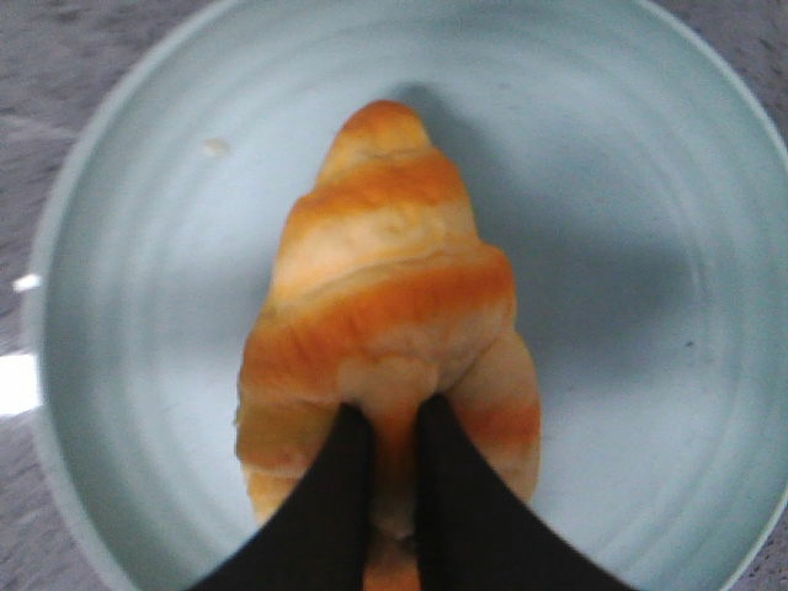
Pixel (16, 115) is 0 cm above the counter.
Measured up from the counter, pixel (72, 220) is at 2 cm.
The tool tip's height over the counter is 6 cm.
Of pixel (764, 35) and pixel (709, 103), pixel (709, 103) is higher.
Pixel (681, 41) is 3 cm above the counter.
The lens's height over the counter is 17 cm.
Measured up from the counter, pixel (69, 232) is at 2 cm.
